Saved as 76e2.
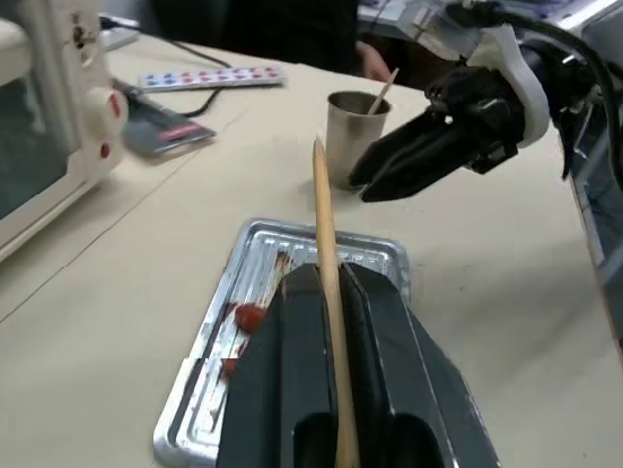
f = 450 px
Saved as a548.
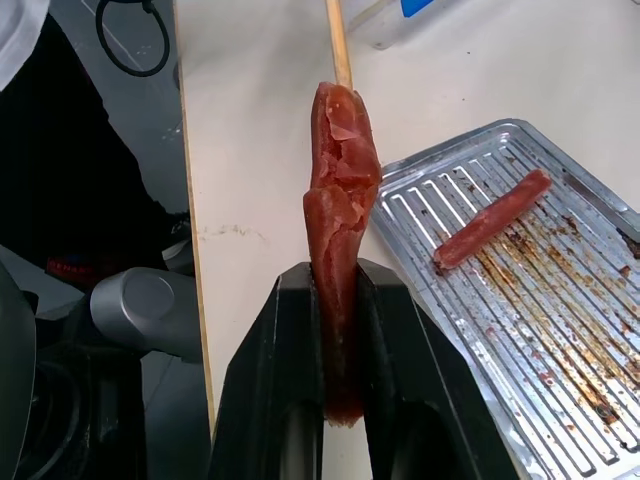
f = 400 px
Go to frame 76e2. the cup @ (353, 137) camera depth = 43.8 cm.
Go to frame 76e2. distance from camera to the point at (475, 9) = 25.5 cm.
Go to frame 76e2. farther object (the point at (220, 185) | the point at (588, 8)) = The point at (220, 185).
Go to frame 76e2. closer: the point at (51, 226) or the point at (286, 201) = The point at (51, 226).
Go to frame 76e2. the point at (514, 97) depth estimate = 26.5 cm.
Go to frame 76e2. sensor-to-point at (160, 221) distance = 38.4 cm.
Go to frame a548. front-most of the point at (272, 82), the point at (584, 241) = The point at (584, 241).
